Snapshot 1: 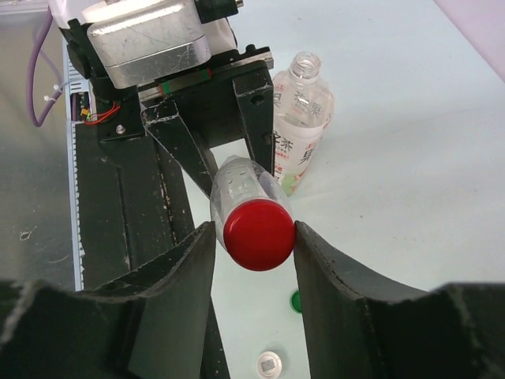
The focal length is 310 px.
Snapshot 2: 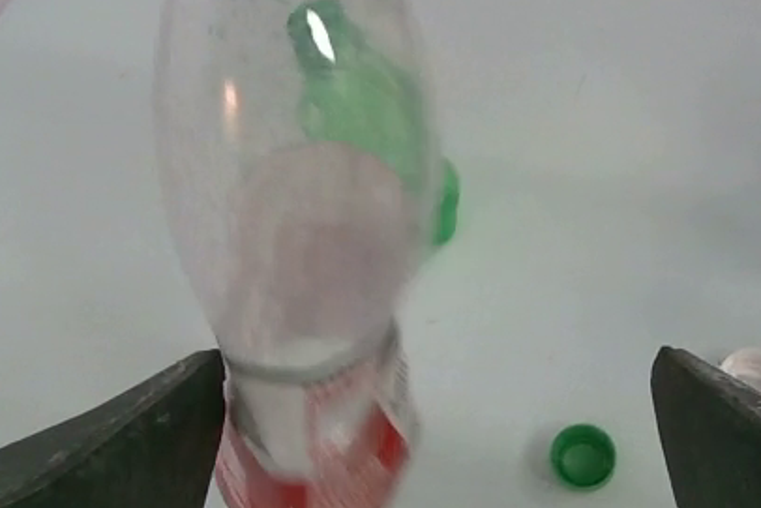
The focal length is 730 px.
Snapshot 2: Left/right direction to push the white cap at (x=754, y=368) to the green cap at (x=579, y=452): left.
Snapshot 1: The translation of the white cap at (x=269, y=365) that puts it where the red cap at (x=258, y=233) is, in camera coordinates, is 2 centimeters to the left, 19 centimeters up and 24 centimeters back.
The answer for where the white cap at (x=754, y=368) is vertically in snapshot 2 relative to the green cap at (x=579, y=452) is up.
